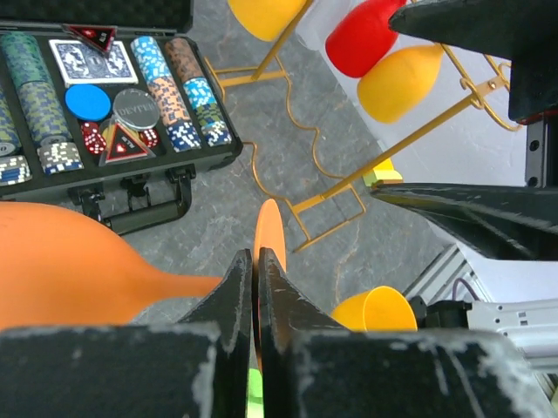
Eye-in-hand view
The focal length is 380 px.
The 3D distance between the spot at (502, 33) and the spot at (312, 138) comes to 21.3 in.
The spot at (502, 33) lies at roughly 7.5 in from the camera.
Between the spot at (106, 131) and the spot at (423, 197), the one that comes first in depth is the spot at (423, 197).
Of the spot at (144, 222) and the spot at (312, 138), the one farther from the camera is the spot at (312, 138).
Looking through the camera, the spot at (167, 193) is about 19.5 in away.
